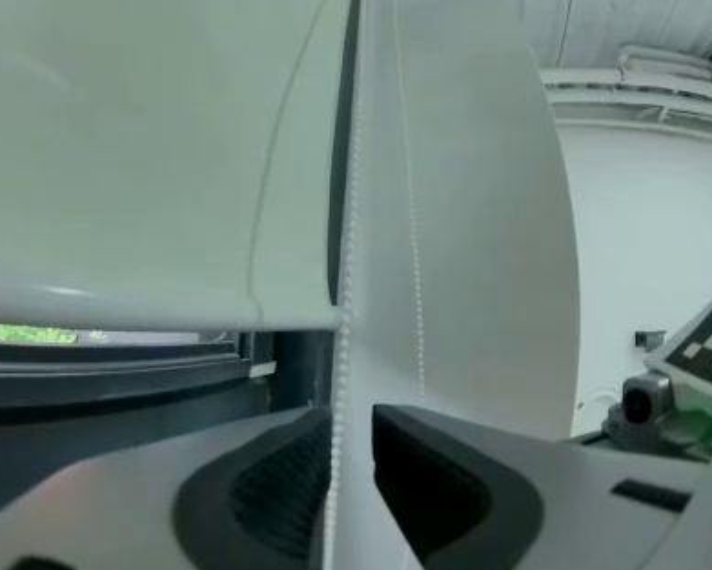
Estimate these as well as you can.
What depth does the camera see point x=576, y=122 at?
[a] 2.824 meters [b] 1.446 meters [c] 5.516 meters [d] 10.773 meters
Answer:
b
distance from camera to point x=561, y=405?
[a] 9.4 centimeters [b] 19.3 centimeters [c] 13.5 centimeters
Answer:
b
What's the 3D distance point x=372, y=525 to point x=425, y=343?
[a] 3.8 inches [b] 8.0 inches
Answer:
b
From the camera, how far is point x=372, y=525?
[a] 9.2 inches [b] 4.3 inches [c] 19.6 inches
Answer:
a
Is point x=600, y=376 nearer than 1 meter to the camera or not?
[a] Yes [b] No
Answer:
b
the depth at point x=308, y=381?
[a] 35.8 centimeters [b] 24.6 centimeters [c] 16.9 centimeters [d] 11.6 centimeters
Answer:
b
